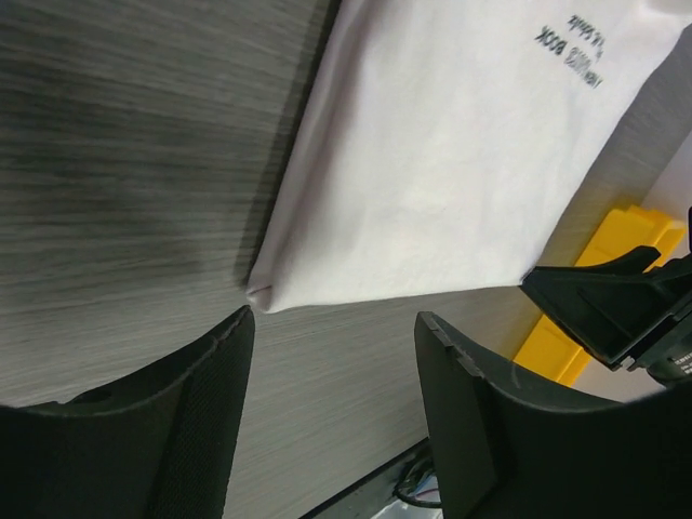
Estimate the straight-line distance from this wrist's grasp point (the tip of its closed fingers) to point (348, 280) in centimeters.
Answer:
4.1

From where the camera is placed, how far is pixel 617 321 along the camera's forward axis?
0.992ft

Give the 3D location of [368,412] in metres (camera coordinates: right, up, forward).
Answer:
(0.017, -0.122, 0.343)

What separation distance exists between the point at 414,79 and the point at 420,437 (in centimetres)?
44.6

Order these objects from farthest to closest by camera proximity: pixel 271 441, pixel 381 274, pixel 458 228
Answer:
pixel 271 441 > pixel 458 228 > pixel 381 274

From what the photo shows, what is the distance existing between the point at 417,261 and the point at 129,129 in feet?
0.472

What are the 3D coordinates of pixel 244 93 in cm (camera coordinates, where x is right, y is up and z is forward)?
(-3.1, 5.1, 12.9)

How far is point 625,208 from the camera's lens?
562 mm

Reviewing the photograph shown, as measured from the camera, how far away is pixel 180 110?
11.9 centimetres

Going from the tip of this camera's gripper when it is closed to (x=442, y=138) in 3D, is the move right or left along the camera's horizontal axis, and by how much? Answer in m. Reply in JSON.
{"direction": "right", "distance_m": 0.043}

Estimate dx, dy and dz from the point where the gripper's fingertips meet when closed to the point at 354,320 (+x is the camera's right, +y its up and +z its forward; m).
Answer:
(0.007, -0.016, 0.099)

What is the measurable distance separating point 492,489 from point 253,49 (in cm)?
12.5

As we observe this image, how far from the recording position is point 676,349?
0.994ft

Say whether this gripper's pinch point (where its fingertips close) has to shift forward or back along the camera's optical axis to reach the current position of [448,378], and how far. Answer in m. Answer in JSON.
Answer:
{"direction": "back", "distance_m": 0.045}

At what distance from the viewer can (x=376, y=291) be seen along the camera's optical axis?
20.6 centimetres

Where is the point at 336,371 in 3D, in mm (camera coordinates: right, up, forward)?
(-6, -69, 268)

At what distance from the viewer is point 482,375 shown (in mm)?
85

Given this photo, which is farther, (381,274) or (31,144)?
(381,274)

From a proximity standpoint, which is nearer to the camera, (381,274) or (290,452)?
(381,274)

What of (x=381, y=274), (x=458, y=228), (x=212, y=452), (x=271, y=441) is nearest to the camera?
(x=212, y=452)

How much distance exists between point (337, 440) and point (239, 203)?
24.6 cm

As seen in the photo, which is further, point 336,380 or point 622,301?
point 622,301

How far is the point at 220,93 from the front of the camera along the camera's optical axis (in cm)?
12.4

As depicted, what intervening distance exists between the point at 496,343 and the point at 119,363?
1.430 feet

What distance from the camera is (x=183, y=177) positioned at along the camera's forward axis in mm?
131

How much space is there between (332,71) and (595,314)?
269 millimetres

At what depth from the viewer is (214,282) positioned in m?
0.162
